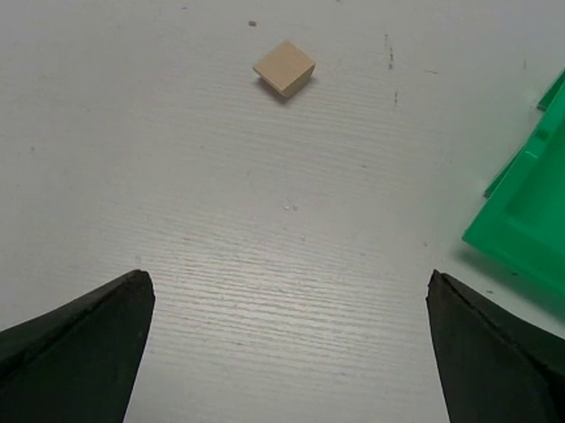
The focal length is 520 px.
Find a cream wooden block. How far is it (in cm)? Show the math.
Pixel: (286, 67)
Endpoints: (270, 51), (303, 85)
Apparent size = √((303 - 270)² + (85 - 51)²) = 47 px
Actual size ≈ 3.4 cm
Depth = focal length · actual size / apparent size = 520 · 3.4 / 47 = 37.6 cm
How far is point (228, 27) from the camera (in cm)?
40.1
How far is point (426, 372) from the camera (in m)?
0.32
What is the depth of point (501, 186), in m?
0.30
